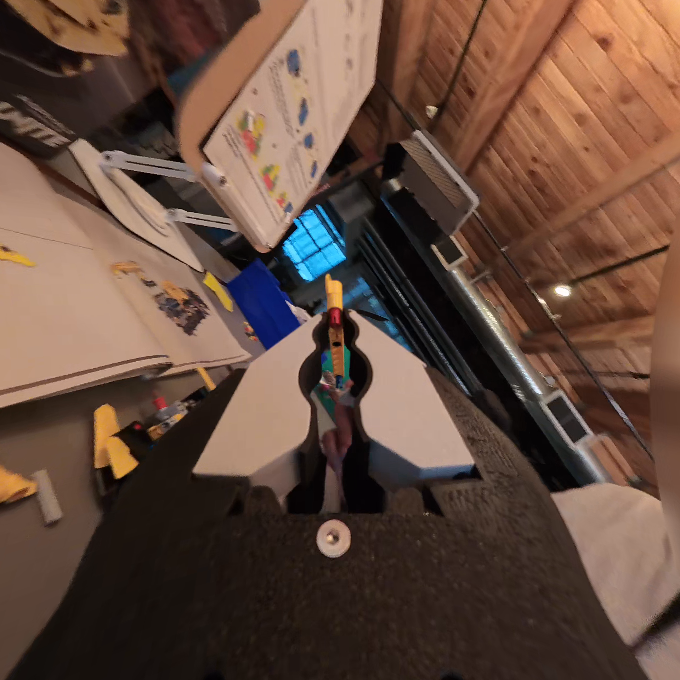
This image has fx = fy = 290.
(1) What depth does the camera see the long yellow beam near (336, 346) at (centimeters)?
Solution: Approx. 14.4 centimeters
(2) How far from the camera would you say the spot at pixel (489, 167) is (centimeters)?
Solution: Approx. 330.5 centimeters
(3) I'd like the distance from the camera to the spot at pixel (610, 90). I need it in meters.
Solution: Approx. 2.030 meters
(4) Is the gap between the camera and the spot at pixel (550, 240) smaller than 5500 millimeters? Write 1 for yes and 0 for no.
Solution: 1
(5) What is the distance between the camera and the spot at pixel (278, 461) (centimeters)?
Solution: Approx. 6.6 centimeters
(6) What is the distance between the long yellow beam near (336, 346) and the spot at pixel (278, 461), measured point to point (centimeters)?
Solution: Approx. 8.2 centimeters
